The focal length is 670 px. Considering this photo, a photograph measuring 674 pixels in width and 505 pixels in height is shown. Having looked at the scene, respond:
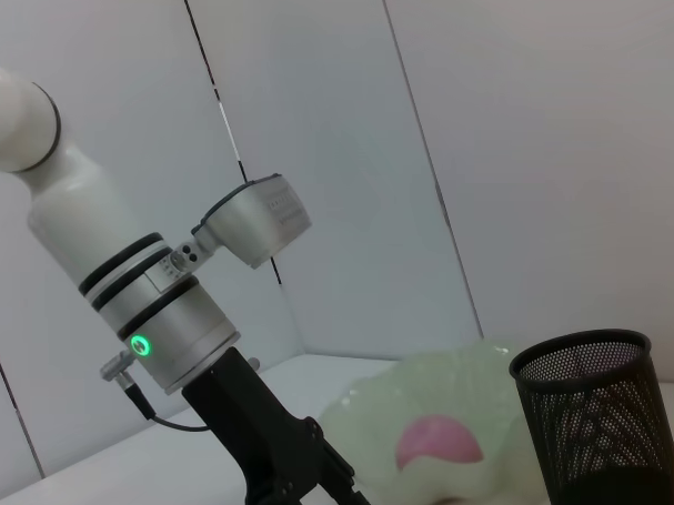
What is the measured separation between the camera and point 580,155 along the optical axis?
576 millimetres

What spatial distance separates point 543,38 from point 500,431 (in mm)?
330

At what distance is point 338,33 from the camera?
769 mm

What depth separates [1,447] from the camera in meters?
0.89

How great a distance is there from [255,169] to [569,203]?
1.752 ft

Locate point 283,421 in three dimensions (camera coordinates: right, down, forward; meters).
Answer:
(-0.034, 0.107, 0.427)

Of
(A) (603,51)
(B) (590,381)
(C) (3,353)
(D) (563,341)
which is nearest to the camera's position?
(B) (590,381)

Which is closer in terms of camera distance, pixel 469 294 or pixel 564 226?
pixel 564 226

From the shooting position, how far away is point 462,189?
27.32 inches

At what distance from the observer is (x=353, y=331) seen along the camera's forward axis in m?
0.95

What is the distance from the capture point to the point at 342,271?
0.92 metres

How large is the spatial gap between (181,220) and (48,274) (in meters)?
0.20

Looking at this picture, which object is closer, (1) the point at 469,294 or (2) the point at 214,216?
(2) the point at 214,216

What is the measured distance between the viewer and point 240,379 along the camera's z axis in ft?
1.38

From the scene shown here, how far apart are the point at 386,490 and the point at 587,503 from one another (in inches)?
6.34

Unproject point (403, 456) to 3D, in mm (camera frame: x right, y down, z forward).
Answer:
(50, 153, 504)

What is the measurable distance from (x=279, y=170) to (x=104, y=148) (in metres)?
0.24

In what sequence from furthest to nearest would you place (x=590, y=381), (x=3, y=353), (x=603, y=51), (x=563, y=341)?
(x=3, y=353), (x=603, y=51), (x=563, y=341), (x=590, y=381)

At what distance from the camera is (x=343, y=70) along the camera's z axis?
2.559ft

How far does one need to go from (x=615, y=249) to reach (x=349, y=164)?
13.87 inches

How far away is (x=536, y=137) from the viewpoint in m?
0.60

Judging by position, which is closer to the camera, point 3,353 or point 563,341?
point 563,341

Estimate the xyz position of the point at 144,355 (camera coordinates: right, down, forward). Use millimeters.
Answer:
(-119, 64, 418)
